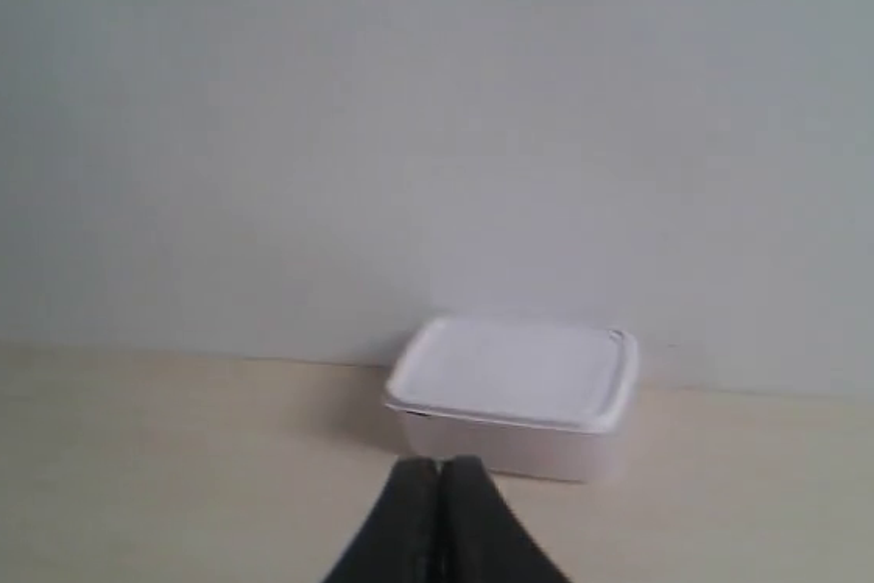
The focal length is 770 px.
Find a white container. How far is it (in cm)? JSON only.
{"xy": [530, 396], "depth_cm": 63.7}
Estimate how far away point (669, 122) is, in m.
0.55
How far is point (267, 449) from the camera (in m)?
0.73
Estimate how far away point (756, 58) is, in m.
0.50
